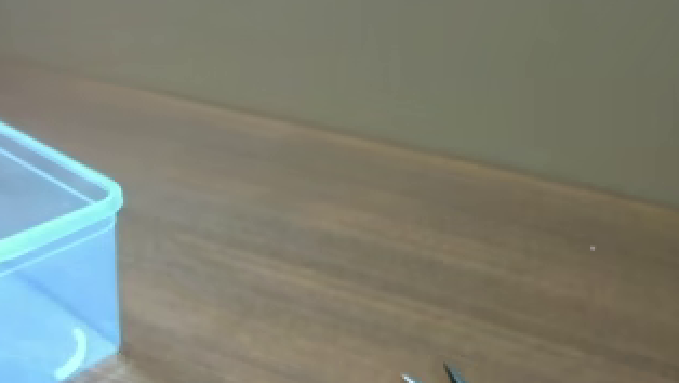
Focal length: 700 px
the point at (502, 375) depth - 0.394 m.
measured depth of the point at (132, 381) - 0.391 m.
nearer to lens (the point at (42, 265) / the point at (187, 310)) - The point at (42, 265).
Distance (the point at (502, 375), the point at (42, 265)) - 0.244 m.
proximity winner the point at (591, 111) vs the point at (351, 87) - The point at (591, 111).
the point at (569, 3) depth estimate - 0.559 m.
